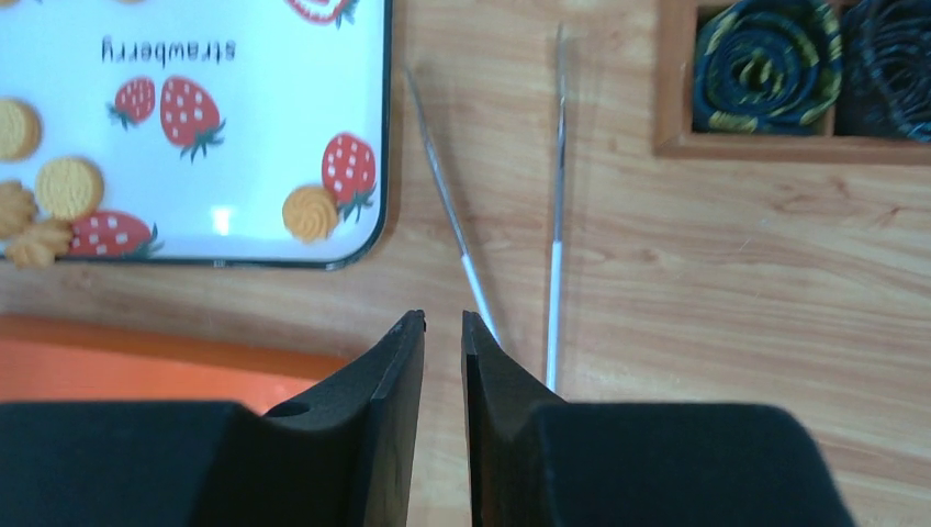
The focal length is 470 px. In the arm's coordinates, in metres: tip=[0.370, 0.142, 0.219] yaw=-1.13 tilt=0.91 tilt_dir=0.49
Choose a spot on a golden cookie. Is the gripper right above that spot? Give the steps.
Golden cookie: pixel (69, 181)
Spot straight below the gripper: (470, 298)
Gap right in the image: about -0.306 m
Gap up in the image: about 0.087 m
Image right, in the arm's axes = (cos(yaw), sin(yaw)) = (cos(-1.13), sin(-1.13)) = (0.427, -0.904)
Image up, in the arm's axes = (-sin(yaw), cos(yaw)) = (0.904, 0.427)
Move = gap right * image right + gap up * image up = -0.306 * (0.427, -0.904) + 0.087 * (0.904, 0.427) = (-0.052, 0.314) m
New position = tip + move = (0.370, 0.142) + (-0.052, 0.314) = (0.318, 0.456) m
Distance to move = sqrt((-0.052)^2 + 0.314^2) = 0.318 m
Lined up (within 0.02 m)? 0.318 >= 0.02, so no
